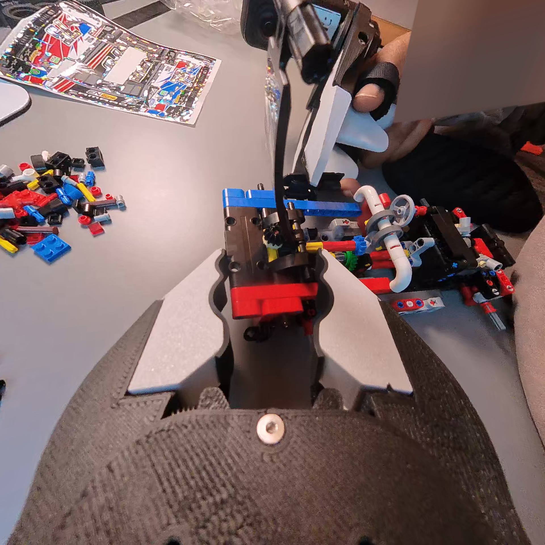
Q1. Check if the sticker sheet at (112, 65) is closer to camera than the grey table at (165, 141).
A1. no

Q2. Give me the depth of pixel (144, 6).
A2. around 0.362 meters

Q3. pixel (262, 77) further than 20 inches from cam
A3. no

